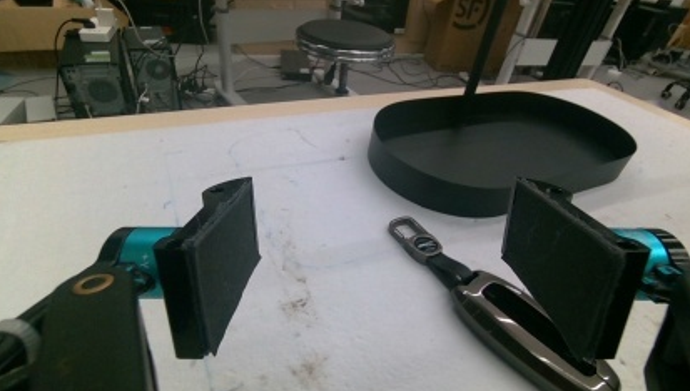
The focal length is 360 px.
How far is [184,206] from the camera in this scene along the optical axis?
25.7cm

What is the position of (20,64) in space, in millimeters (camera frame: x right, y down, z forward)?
(-1613, -653, 1817)

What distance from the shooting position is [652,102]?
277.8cm

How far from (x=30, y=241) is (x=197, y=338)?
0.215 metres

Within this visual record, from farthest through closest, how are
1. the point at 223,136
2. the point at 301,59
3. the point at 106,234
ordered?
the point at 301,59 → the point at 223,136 → the point at 106,234

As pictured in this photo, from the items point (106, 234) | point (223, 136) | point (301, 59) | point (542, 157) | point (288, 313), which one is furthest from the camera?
point (301, 59)

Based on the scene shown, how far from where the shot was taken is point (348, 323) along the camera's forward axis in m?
0.198

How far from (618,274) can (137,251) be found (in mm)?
97

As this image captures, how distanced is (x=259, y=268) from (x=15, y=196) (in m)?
0.179

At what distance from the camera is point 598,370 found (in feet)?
0.569

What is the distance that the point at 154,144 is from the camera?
0.316 m

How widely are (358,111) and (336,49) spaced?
28.60 inches

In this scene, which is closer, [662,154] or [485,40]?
[485,40]

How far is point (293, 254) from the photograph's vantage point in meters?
0.233

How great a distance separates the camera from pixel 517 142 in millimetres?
402

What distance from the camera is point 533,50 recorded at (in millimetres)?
2170

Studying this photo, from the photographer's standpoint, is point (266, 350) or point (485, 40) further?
point (485, 40)

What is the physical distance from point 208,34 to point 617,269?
8.903 ft

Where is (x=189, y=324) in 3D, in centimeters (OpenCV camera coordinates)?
(-3.1, 2.6, 7.3)

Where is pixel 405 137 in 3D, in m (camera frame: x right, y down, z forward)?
(0.062, -0.060, 0.377)

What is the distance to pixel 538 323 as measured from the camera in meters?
0.189

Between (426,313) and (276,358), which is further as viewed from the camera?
(426,313)

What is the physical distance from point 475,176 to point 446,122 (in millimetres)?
102
